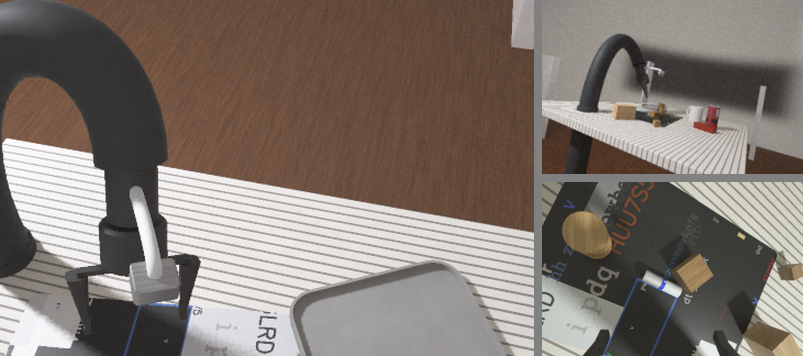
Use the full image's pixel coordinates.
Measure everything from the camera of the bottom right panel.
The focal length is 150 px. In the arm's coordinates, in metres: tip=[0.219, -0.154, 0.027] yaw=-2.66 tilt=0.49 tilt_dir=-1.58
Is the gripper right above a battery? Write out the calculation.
Battery: pixel (662, 283)
Where the gripper would land: (646, 309)
Gap right in the image ≈ 0.021 m
Gap up in the image ≈ 0.043 m
Image right, in the arm's axes = (cos(yaw), sin(yaw)) = (cos(-2.66), sin(-2.66)) = (-0.886, -0.463)
Image up, in the arm's axes = (-sin(yaw), cos(yaw)) = (0.463, -0.886)
Move = gap right · image right + gap up · image up = 0.021 · (-0.886, -0.463) + 0.043 · (0.463, -0.886) = (0.001, -0.048) m
Goal = tip + move = (0.219, -0.154) + (0.001, -0.048) = (0.220, -0.202) m
Length of the move = √(0.001² + (-0.048)²) = 0.048 m
Lined up (within 0.02 m)? 0.048 ≥ 0.02, so no
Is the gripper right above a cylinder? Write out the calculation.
Cylinder: pixel (587, 234)
Where the gripper would land: (646, 309)
Gap right in the image ≈ -0.072 m
Gap up in the image ≈ 0.100 m
Image right, in the arm's axes = (cos(yaw), sin(yaw)) = (cos(-2.66), sin(-2.66)) = (-0.886, -0.463)
Image up, in the arm's axes = (-sin(yaw), cos(yaw)) = (0.463, -0.886)
Move = gap right · image right + gap up · image up = -0.072 · (-0.886, -0.463) + 0.100 · (0.463, -0.886) = (0.110, -0.055) m
Goal = tip + move = (0.219, -0.154) + (0.110, -0.055) = (0.329, -0.209) m
Length of the move = √(0.110² + (-0.055)²) = 0.123 m
Lined up (within 0.02 m)? 0.123 ≥ 0.02, so no
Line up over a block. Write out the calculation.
Block: pixel (692, 273)
Where the gripper would land: (646, 309)
Gap right in the image ≈ 0.066 m
Gap up in the image ≈ 0.059 m
Image right, in the arm's axes = (cos(yaw), sin(yaw)) = (cos(-2.66), sin(-2.66)) = (-0.886, -0.463)
Image up, in the arm's axes = (-sin(yaw), cos(yaw)) = (0.463, -0.886)
Move = gap right · image right + gap up · image up = 0.066 · (-0.886, -0.463) + 0.059 · (0.463, -0.886) = (-0.031, -0.083) m
Goal = tip + move = (0.219, -0.154) + (-0.031, -0.083) = (0.188, -0.237) m
Length of the move = √((-0.031)² + (-0.083)²) = 0.089 m
Already lined up (within 0.02 m)? 0.089 ≥ 0.02, so no
